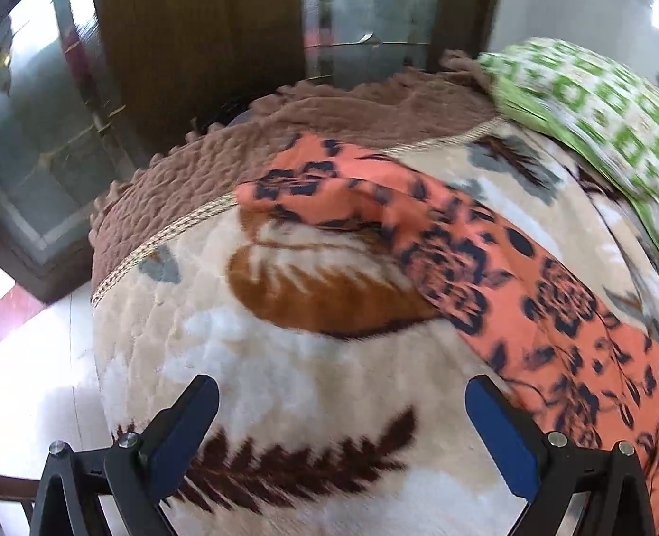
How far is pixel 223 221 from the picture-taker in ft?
0.70

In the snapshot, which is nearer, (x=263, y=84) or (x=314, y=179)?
(x=314, y=179)

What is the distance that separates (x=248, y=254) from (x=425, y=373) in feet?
0.45

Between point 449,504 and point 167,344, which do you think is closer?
point 449,504

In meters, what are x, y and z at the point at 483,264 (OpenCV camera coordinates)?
(0.099, -0.004, 0.170)

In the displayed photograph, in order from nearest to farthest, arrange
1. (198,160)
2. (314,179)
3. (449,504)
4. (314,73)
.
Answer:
(449,504), (314,179), (198,160), (314,73)

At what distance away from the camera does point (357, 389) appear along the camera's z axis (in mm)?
153

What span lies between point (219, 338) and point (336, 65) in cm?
71.8

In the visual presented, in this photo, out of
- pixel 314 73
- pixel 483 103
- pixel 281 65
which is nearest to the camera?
pixel 483 103

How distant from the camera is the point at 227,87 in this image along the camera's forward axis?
0.54m

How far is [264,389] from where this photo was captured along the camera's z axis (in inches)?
6.03

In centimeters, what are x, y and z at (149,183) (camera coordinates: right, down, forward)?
(-18.1, -8.9, 24.5)

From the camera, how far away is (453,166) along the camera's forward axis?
264 millimetres

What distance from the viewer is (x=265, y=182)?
0.637ft

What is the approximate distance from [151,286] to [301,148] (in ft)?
0.54

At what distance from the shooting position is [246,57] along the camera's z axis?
50.3 cm

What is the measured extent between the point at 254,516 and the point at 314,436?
6.4cm

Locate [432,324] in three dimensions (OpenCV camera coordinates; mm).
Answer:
(65, 35, 173)

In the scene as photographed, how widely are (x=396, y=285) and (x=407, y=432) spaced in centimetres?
9.3

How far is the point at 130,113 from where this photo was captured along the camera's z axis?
1.543 feet

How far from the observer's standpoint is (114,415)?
0.15m

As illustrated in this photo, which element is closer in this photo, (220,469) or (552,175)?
(220,469)

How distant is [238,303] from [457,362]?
0.14m
